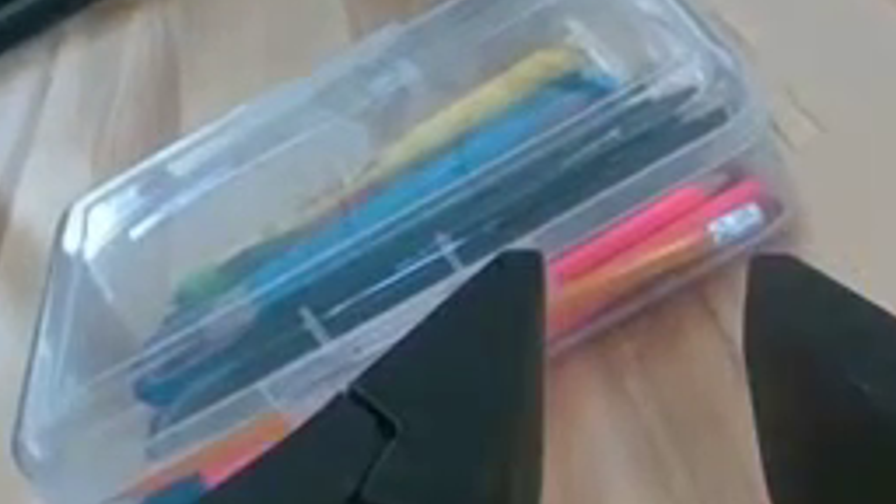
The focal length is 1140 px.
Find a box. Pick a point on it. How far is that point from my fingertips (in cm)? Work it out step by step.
Where the fingertips would meet: at (652, 295), depth ~ 10.9 cm
Box: at (540, 120), depth ~ 33.3 cm
Forward = object depth - fingertip depth = 33.3 - 10.9 = 22.4 cm
Right of the fingertips ~ -1.1 cm
Down from the fingertips ~ -1.3 cm
Total distance = sqrt(forward**2 + right**2 + down**2) = sqrt(22.4**2 + (-1.1)**2 + (-1.3)**2) = 22.5 cm
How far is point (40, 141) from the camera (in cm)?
56.9
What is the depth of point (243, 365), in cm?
30.3
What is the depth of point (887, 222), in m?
0.286
